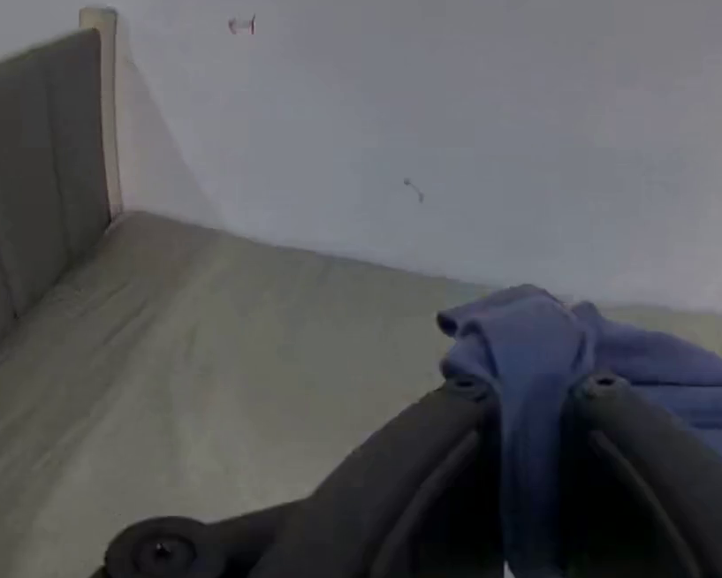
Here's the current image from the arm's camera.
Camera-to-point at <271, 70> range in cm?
The depth is 77.2 cm.
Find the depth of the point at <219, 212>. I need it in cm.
Estimated at 96.0 cm.
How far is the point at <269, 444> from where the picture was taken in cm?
Maybe 63.1 cm.
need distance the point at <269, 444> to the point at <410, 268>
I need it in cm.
They're about 44.7 cm apart.
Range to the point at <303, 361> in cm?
The camera is 74.6 cm from the point at <303, 361>.
